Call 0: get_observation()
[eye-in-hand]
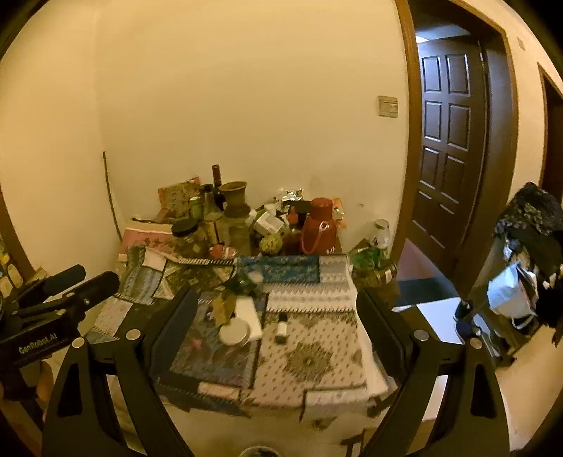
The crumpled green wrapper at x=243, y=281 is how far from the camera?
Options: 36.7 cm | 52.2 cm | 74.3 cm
52.2 cm
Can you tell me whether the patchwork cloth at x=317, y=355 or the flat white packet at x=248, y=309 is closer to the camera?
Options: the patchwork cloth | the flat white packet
the patchwork cloth
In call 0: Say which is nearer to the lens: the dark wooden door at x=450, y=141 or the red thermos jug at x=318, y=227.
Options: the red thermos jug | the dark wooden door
the red thermos jug
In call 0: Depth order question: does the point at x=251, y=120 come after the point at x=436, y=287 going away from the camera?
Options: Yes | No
No
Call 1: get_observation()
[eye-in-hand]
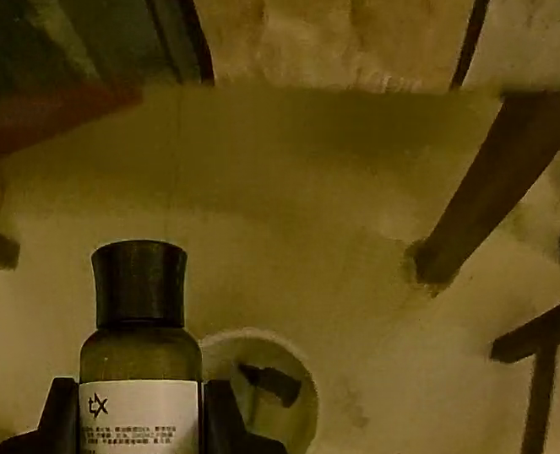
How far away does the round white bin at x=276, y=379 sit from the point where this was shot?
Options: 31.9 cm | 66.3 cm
66.3 cm
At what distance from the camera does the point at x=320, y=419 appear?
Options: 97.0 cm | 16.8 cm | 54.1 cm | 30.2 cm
54.1 cm
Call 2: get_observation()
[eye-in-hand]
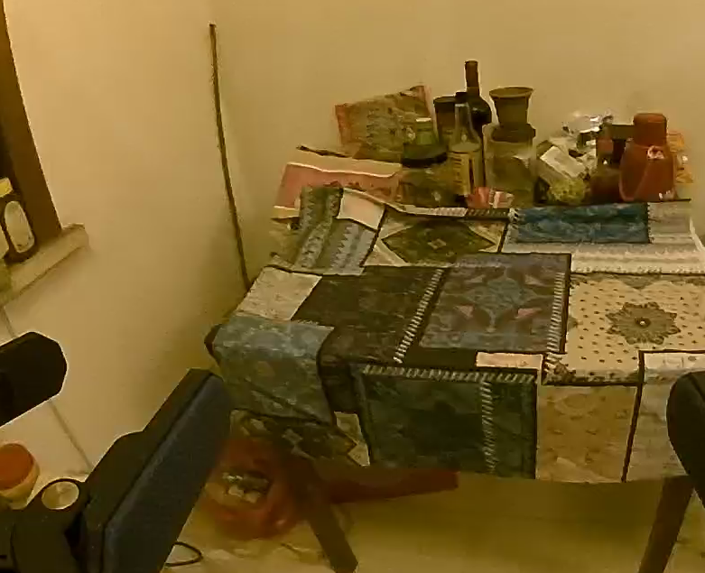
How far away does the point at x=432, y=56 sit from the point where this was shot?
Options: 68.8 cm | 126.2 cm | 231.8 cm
126.2 cm
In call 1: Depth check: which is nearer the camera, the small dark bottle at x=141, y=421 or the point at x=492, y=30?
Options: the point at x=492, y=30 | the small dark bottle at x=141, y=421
the small dark bottle at x=141, y=421
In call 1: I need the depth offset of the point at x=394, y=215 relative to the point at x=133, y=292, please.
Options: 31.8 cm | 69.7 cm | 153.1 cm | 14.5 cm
69.7 cm
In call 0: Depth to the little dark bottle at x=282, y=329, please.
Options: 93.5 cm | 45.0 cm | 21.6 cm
45.0 cm
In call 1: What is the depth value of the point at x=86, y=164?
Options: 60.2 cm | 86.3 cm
86.3 cm
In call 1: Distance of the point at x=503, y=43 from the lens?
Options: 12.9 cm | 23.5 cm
23.5 cm
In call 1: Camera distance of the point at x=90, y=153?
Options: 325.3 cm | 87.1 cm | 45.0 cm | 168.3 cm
87.1 cm
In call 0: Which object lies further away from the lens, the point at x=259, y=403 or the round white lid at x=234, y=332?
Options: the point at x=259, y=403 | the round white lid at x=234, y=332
the round white lid at x=234, y=332
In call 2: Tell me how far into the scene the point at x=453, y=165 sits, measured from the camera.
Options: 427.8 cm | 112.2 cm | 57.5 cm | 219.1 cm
112.2 cm
